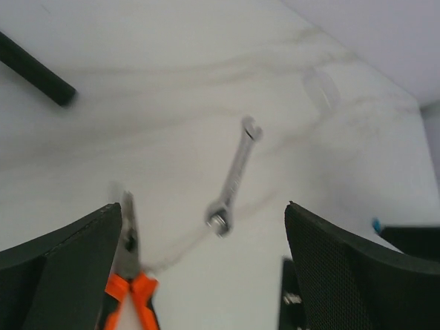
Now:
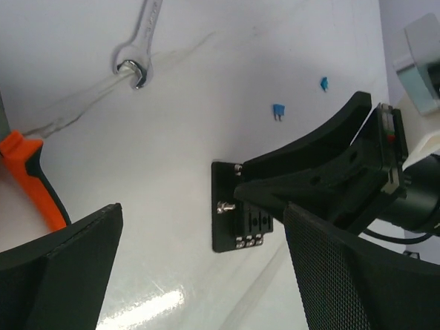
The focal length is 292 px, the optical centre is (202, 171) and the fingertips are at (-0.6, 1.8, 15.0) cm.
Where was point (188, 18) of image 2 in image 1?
[261, 178]
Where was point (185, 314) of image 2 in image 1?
out of view
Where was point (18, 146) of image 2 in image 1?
[143, 285]
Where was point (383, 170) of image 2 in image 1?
out of view
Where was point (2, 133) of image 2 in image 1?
[135, 275]
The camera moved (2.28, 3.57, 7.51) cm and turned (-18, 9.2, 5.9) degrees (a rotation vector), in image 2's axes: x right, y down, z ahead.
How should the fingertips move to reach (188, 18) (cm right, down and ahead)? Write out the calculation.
Same point in image 1: (261, 178)
Lens distortion: small
With the camera's turn undone = (261, 178) rotated by (18, -9.2, -5.9) degrees = (210, 81)
Shift in y = 81 - 18 = 63 px
Pixels from centre = 81 - 171 = -90 px
Depth = (focal length * move down - pixels from centre * move ahead) / shift = (292 * 3.57 - (-90) * 7.51) / 63 = (1042.44 - (-675.9)) / 63 = 1718.34 / 63 = 27.3 cm
Right of the camera ~ -1.4 cm
Down from the camera ~ -14.5 cm
From the fingertips = (right, down, depth) - fingertips = (-1.4, -14.5, 27.3) - (-0.6, 1.8, 15.0) = (-0.8, -16.3, 12.3) cm
Is that point where the fingertips would close? no
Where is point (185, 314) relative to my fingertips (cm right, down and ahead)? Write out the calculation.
Same point in image 1: out of view, so can't triangulate
Depth by eye ~ 24.4 cm
Right of the camera = (x - centre x) * depth / focal length = (185 - 202) * 24.4 / 292 = -1.4 cm
Down from the camera = (y - centre y) * depth / focal length = (314 - 171) * 24.4 / 292 = 11.9 cm
From the fingertips = (right, down, depth) - fingertips = (-1.4, 11.9, 24.4) - (-0.6, 1.8, 15.0) = (-0.8, 10.1, 9.4) cm
Is that point where the fingertips would close? no
